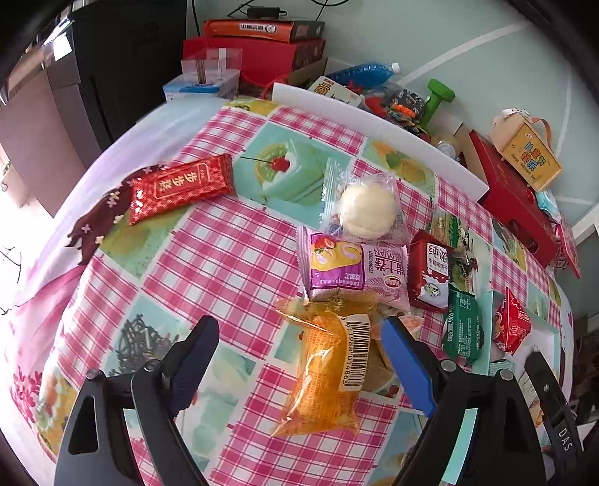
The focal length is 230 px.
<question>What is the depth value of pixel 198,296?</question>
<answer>6.9 inches</answer>
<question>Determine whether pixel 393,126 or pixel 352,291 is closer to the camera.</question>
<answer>pixel 352,291</answer>
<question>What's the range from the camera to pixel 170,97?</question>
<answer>13.4 inches</answer>
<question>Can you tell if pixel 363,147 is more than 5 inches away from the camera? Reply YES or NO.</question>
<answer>YES</answer>
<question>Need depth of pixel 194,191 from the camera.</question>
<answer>8.0 inches</answer>
